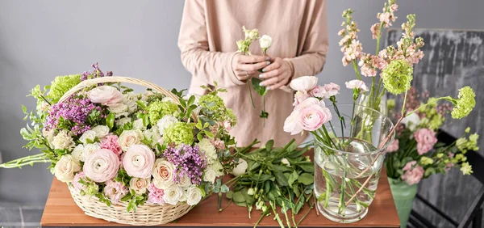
Is the wicker basket located at (121, 207) small enough across to fit a 0.3 meters opening? (Y/N) -> N
Find the depth of the woven basket handle located at (125, 81). -> about 1.83 meters
Does the glass vase located at (349, 161) stretch wider than 0.07 meters? (Y/N) -> Y
Which is greater in size, the purple flower cluster located at (71, 115) or the glass vase located at (349, 161)? -> the glass vase
Give me a length estimate for the woven basket handle located at (125, 81). -> about 0.33 meters
If I'm looking through this camera, how far away is the purple flower cluster located at (71, 115)? -> about 1.82 meters
